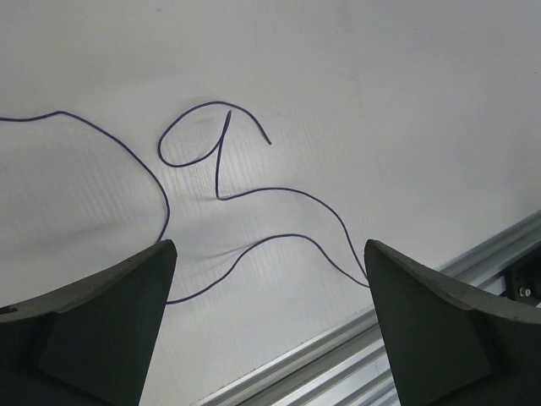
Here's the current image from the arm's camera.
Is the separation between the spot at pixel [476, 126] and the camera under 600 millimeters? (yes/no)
Yes.
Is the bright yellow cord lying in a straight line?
No, the cord is dark blue or purple and it curves and loops across the surface.
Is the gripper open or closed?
The gripper is open, with a wide gap between its two fingers.
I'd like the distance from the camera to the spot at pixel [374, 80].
Approximately 324 millimeters.
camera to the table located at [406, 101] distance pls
Approximately 342 millimeters.
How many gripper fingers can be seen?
Two fingers.
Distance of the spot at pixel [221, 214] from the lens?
Approximately 272 millimeters.
